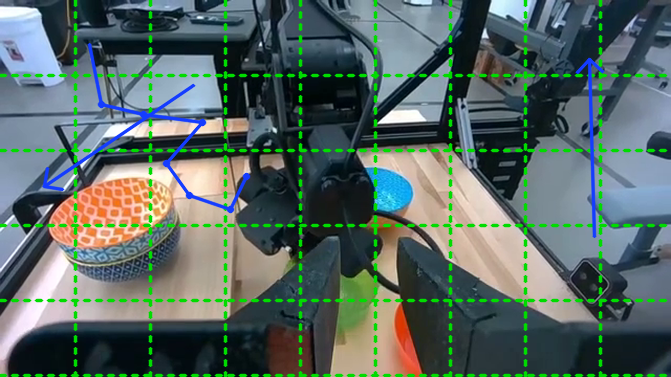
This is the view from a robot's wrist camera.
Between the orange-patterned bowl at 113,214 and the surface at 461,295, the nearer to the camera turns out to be the surface at 461,295.
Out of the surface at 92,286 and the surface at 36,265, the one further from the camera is the surface at 36,265.
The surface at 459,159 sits 72.4cm from the camera.
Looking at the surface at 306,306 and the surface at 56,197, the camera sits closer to the surface at 306,306.
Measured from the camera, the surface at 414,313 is 8.8cm away.
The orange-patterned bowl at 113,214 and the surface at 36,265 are 18.5cm apart.
